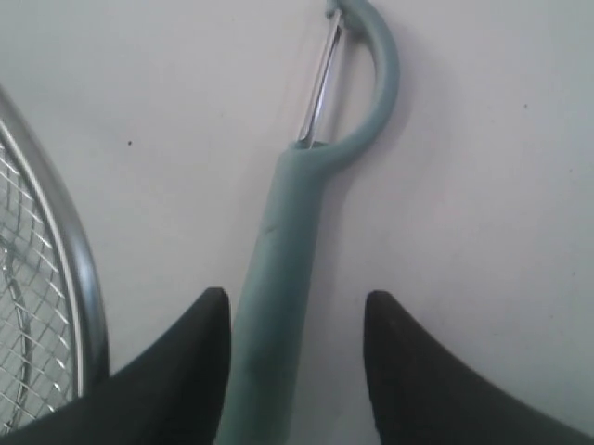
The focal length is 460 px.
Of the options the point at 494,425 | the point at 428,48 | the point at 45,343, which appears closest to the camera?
the point at 494,425

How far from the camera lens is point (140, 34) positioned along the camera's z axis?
167 mm

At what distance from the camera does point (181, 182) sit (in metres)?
0.158

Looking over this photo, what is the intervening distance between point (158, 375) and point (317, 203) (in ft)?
0.268

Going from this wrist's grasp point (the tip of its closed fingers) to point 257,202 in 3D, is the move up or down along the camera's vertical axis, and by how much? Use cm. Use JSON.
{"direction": "up", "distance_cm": 3.4}

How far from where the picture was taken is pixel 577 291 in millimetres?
150

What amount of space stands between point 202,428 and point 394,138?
0.113 meters

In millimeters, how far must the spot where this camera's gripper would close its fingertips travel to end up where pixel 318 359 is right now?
32

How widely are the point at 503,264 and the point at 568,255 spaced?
2.2 centimetres

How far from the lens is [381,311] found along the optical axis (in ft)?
0.332

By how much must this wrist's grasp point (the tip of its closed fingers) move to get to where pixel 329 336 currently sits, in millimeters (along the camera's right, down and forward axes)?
(9, 10, 28)

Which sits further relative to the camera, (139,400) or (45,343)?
(45,343)

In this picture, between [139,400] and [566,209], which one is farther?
[566,209]

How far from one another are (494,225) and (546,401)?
57mm

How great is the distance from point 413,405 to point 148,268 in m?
0.105

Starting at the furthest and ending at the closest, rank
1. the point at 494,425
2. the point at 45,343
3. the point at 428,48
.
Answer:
the point at 428,48
the point at 45,343
the point at 494,425

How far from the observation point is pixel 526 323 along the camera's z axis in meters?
0.149

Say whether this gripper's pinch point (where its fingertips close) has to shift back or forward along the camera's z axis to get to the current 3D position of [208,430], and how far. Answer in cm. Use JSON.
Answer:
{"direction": "back", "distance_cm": 3.5}

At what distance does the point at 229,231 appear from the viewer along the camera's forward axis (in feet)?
0.507

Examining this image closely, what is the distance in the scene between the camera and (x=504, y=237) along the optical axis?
0.504ft

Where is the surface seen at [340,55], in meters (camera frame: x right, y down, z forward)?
(0.016, -0.054, 0.166)

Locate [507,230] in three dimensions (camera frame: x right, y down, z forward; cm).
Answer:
(7.1, 0.9, 15.4)

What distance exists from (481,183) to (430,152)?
0.065 ft

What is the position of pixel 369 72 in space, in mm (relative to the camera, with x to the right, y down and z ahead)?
(27, -47, 165)

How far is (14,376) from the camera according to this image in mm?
144

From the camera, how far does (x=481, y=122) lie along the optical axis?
0.528 ft

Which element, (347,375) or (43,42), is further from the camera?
(43,42)
